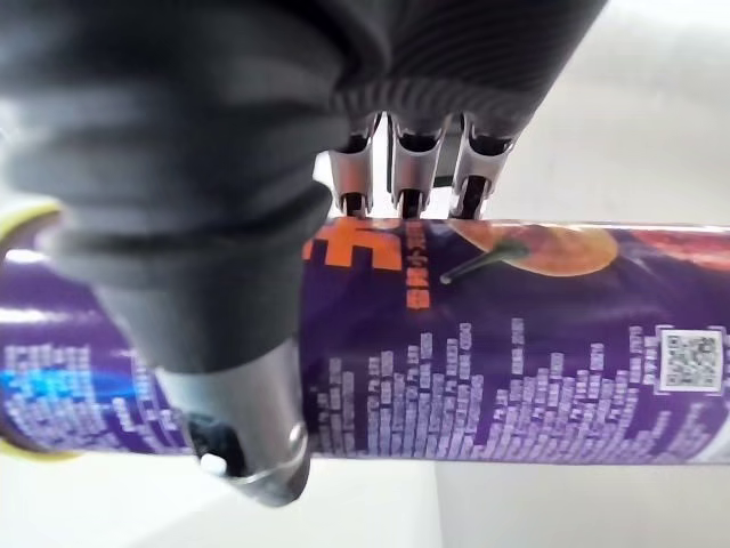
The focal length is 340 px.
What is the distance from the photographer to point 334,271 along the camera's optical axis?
0.313 ft

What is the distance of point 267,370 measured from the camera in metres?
0.065

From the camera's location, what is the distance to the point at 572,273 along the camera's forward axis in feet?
0.310

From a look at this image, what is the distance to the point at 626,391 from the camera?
0.290 feet

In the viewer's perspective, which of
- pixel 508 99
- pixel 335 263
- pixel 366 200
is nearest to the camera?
pixel 508 99

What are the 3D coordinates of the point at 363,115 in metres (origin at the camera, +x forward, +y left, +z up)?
(0.067, -0.002, 0.033)

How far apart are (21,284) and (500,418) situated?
13.2 cm

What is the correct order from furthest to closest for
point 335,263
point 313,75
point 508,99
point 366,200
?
point 366,200
point 335,263
point 508,99
point 313,75

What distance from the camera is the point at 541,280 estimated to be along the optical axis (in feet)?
0.307

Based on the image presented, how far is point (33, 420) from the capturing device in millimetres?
92

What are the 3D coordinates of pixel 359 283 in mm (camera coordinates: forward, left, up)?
(94, -1, 1)

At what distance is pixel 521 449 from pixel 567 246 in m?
0.060

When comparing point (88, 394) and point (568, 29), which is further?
point (88, 394)

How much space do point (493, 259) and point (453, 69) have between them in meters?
0.052

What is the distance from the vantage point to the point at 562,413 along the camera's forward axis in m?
0.091

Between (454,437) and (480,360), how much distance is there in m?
0.024

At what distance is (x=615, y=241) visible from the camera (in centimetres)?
10.2

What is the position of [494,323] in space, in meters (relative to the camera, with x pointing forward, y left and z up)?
(0.089, -0.036, -0.009)

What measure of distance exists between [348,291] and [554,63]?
6.5 centimetres

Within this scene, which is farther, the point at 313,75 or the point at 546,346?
the point at 546,346

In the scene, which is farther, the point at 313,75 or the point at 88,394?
the point at 88,394

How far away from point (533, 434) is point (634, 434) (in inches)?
1.07

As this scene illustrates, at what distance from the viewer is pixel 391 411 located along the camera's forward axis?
92 millimetres
